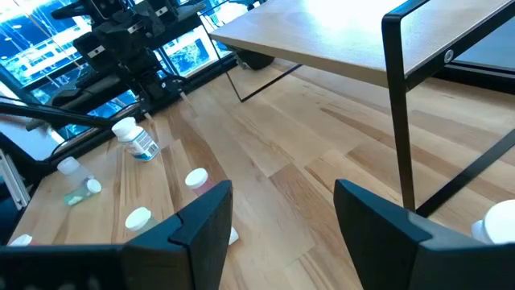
1. Suppose the lens faces north horizontally: is the white vial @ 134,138 more to the east or west of the image centre?
West.
2. Someone ordered these by distance from the lens, farthest first: the white vial, then the cap @ 197,176. Is that wrong or correct?
Correct.
